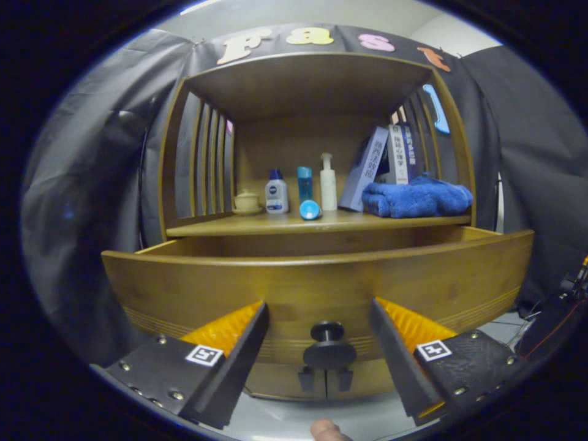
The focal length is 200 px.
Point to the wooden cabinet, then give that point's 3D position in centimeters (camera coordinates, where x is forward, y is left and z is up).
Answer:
(314, 86), at (39.9, -3.7, 39.5)

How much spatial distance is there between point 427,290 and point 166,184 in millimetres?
409

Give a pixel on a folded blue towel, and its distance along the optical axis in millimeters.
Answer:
(417, 198), 251 millimeters

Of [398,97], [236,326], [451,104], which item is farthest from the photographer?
[398,97]

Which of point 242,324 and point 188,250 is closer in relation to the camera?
point 242,324

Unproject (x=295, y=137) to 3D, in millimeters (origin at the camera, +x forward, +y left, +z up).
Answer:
(597, 2, 306)

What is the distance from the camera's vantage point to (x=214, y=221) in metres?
0.425

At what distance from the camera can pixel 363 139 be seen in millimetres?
573

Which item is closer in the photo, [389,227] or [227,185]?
[389,227]

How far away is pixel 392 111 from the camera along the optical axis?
0.500 metres

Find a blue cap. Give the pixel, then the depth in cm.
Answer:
(310, 211), 32.1 cm

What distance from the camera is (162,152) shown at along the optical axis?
11.32 inches

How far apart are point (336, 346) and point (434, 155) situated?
17.91 inches

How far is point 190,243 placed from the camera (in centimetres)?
32.6

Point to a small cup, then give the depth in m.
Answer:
(246, 201), 0.533 m

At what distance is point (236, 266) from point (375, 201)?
249 millimetres

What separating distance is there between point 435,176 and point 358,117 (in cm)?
37.7

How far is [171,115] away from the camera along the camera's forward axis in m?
0.288

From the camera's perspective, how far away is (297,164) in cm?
60.8

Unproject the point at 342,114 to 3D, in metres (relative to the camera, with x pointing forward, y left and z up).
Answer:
(0.566, -0.146, 0.408)

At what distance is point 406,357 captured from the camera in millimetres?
58
